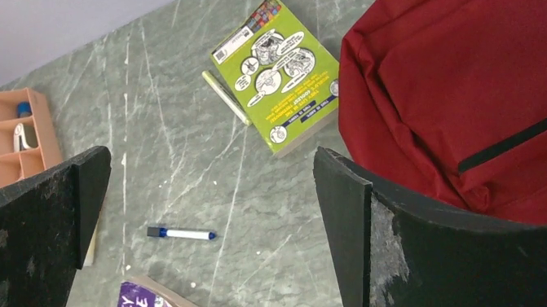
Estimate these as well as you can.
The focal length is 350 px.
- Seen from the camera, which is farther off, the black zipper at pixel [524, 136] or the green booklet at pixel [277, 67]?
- That's the green booklet.
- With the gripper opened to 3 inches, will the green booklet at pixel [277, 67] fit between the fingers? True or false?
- false
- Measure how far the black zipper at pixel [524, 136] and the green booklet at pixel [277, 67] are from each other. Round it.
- The distance is about 0.27 metres.
